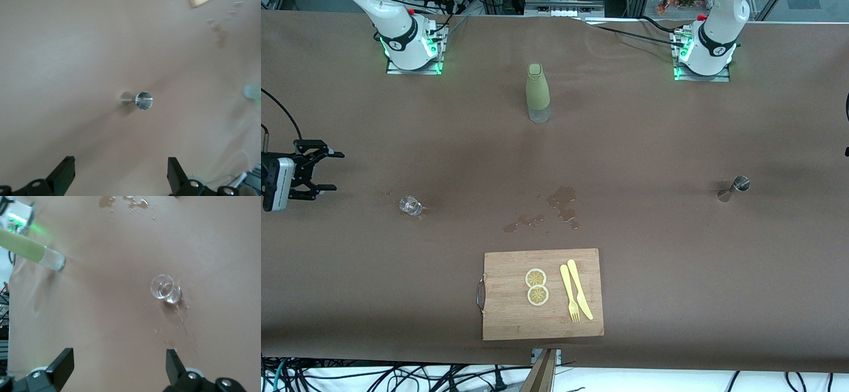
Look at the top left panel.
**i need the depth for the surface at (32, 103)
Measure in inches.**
The z-distance from the camera to the surface at (32, 103) is 15in.

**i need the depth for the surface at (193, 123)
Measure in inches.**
The z-distance from the camera to the surface at (193, 123) is 25in.

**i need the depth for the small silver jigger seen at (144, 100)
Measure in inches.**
The z-distance from the camera to the small silver jigger seen at (144, 100) is 16in.

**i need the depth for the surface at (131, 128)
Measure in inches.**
The z-distance from the camera to the surface at (131, 128) is 20in.

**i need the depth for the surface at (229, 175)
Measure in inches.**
The z-distance from the camera to the surface at (229, 175) is 30in.

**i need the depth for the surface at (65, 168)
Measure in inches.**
The z-distance from the camera to the surface at (65, 168) is 5in.

